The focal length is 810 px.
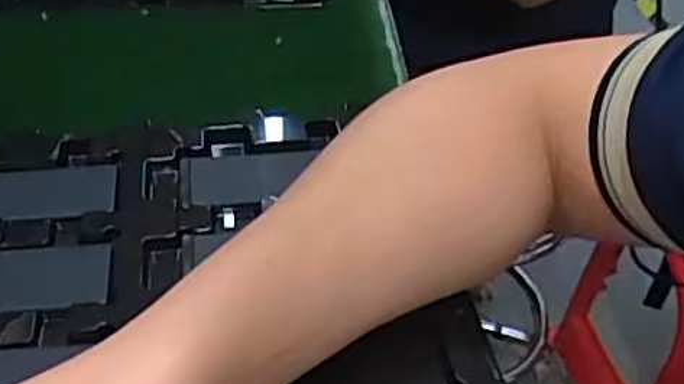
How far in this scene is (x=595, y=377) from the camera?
3.658 feet

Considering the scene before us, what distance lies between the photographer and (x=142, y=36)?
603 millimetres

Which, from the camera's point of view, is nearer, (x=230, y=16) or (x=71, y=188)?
(x=71, y=188)

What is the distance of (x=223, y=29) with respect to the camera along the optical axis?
606mm

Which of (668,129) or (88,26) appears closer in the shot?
(668,129)

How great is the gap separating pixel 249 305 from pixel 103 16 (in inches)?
16.30

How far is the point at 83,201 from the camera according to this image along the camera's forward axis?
1.233ft

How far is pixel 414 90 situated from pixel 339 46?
0.929 feet

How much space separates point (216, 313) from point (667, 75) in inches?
7.06

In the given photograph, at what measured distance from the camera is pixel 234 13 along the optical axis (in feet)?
2.00

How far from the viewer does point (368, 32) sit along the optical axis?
0.62 m

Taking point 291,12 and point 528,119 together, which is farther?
point 291,12

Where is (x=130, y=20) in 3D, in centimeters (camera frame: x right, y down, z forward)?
(-16.0, -13.0, 59.8)

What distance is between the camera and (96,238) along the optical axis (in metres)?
0.36

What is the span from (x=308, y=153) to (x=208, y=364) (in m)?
0.20

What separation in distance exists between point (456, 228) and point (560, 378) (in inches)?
37.80

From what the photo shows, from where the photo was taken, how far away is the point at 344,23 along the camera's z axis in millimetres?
618

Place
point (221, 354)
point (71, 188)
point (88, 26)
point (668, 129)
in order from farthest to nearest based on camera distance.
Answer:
point (88, 26), point (71, 188), point (668, 129), point (221, 354)

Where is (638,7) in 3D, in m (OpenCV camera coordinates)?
(0.696, -0.440, 2.065)

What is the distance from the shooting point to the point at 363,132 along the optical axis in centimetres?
32.1

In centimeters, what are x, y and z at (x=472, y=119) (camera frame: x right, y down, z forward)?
(4.9, -2.8, 32.3)

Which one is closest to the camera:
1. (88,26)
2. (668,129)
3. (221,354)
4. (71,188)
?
(221,354)

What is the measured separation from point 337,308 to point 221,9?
38.4 centimetres
